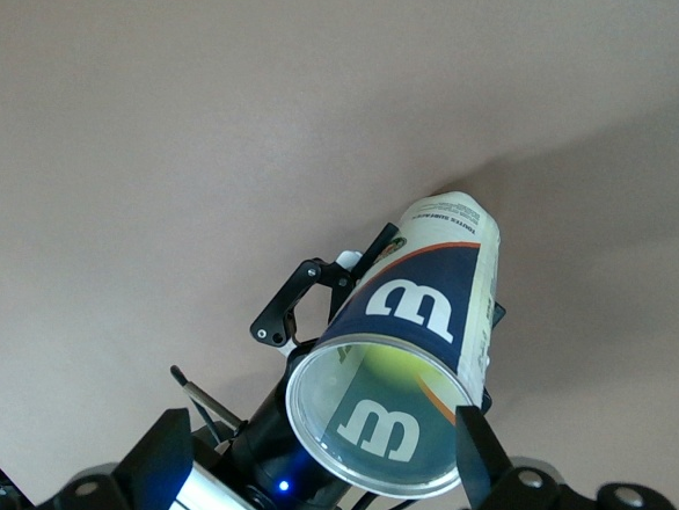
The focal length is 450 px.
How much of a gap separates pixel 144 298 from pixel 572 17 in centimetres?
50.6

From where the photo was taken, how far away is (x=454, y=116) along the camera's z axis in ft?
1.02

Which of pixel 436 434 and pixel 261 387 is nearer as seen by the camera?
pixel 436 434

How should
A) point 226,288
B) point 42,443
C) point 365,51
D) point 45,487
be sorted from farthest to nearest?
point 45,487 → point 42,443 → point 226,288 → point 365,51

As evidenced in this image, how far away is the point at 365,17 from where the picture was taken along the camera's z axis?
0.30 m

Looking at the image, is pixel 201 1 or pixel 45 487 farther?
pixel 45 487

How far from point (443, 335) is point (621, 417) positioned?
281 mm

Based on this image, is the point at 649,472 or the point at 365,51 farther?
the point at 649,472

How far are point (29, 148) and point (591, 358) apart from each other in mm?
603

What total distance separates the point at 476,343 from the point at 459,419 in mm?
63

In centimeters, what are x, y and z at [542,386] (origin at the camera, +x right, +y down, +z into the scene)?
(17.5, 11.3, 37.8)

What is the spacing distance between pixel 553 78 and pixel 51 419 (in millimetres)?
888

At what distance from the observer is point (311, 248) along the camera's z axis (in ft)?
1.34

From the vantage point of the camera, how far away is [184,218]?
1.496 ft

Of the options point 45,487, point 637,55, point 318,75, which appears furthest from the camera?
point 45,487

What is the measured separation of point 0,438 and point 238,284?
0.69 metres

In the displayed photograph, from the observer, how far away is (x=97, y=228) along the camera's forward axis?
0.52 m

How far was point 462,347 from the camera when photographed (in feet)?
0.61

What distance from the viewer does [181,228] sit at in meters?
0.47

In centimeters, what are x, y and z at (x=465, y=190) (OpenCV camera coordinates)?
(9.4, -4.8, 33.0)

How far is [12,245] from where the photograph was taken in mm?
605

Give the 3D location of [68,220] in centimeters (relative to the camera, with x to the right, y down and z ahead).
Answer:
(-31.8, -4.0, 53.3)

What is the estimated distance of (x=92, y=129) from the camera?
1.486ft
